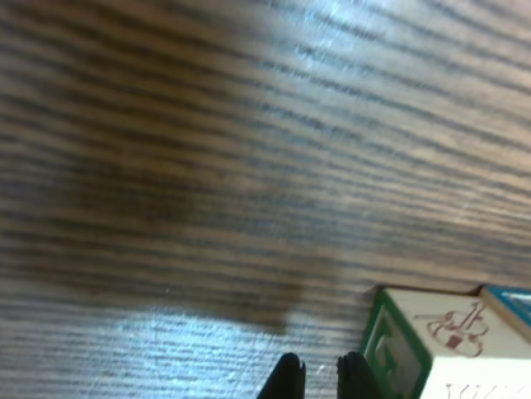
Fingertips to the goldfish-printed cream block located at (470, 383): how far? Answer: 0.035 m.
